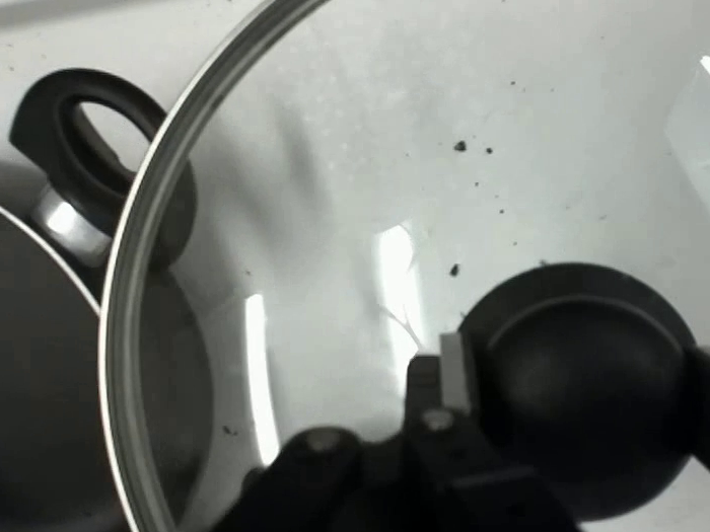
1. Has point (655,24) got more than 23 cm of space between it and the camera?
yes
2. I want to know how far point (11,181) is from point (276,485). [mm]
266 mm
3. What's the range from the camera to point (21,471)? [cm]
44.9 cm
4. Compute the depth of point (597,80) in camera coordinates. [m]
0.345 m
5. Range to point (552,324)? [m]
0.154 m
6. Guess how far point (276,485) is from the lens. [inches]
4.3 in
